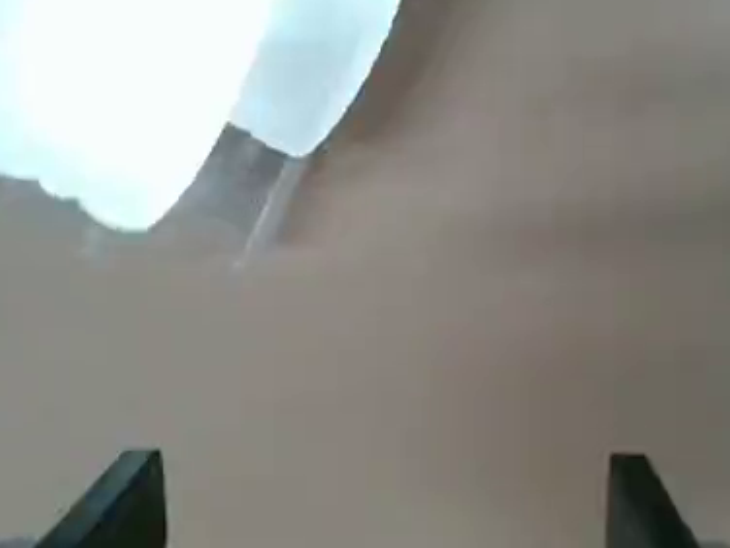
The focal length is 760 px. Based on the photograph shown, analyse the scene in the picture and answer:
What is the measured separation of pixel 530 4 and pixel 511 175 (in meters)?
0.12

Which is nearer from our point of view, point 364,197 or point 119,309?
point 364,197

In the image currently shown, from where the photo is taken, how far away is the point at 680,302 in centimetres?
52.6

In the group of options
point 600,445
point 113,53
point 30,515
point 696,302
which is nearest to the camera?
point 113,53

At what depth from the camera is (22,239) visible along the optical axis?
588mm

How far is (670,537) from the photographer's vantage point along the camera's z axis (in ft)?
0.35

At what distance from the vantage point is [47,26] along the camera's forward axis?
332 millimetres

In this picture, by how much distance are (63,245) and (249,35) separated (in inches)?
12.37

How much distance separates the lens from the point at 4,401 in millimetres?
629

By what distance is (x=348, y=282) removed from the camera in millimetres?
560

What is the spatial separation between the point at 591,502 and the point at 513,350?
0.14 meters

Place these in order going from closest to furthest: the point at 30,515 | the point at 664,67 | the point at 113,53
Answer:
the point at 113,53, the point at 664,67, the point at 30,515

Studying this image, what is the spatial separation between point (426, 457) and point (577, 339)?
14.9cm

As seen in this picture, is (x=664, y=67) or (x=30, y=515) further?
(x=30, y=515)

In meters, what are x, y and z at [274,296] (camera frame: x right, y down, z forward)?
(-0.066, 0.016, 0.571)

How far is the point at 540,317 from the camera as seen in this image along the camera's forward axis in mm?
545

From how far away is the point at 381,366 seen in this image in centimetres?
57.4

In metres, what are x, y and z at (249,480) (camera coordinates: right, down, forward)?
(-0.090, 0.163, 0.618)

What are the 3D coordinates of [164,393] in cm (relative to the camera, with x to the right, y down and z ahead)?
(-15.4, 9.2, 60.7)

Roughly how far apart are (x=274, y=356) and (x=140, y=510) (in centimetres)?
44.6

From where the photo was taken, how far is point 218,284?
1.886 ft

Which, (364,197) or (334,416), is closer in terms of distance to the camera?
(364,197)

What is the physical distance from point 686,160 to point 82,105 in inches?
14.99
